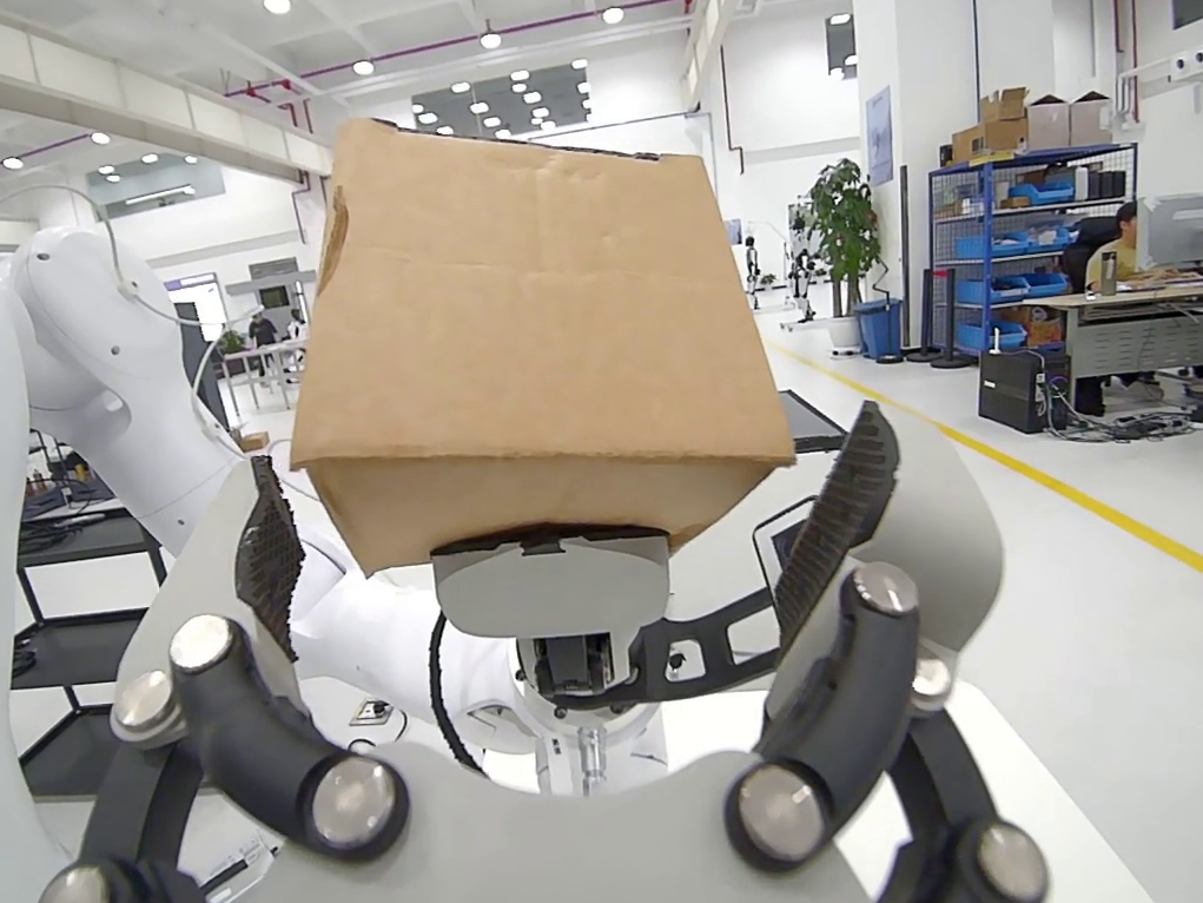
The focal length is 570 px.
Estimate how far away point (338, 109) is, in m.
6.79
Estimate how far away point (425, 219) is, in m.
0.10
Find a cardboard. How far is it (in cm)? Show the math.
Location: (536, 340)
Edge pixels: (309, 339), (775, 392)
Apparent size = √((775 − 309)² + (392 − 339)²) = 469 px
True size ≈ 7.7 cm
Distance = focal length × true size / apparent size = 570 × 7.7 / 469 = 9.4 cm
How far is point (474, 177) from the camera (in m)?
0.11
